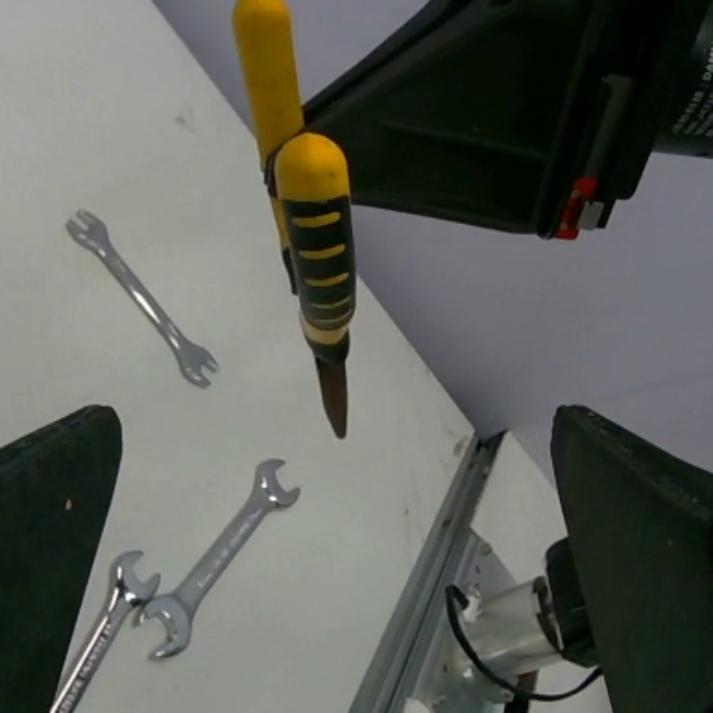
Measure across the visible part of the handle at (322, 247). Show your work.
True size ~ 1.3 cm
Edges: (291, 252), (352, 243)
Size in the image = sqrt((352 - 291)**2 + (252 - 243)**2) = 62 px
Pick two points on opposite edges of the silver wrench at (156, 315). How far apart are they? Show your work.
True size ~ 15.4 cm
Edges: (75, 216), (210, 380)
Size in the image = sqrt((210 - 75)**2 + (380 - 216)**2) = 212 px
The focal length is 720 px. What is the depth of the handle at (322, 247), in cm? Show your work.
Distance from the camera = focal length * true size / size in the image = 720 * 1.3 / 62 = 15.1 cm
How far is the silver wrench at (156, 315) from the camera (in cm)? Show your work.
Distance from the camera = focal length * true size / size in the image = 720 * 15.4 / 212 = 52.3 cm
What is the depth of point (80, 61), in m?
0.622
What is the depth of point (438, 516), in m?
0.687
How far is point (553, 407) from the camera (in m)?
0.836
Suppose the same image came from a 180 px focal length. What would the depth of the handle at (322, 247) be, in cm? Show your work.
Distance from the camera = focal length * true size / size in the image = 180 * 1.3 / 62 = 3.8 cm
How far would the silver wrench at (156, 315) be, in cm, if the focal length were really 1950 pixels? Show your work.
Distance from the camera = focal length * true size / size in the image = 1950 * 15.4 / 212 = 141.7 cm
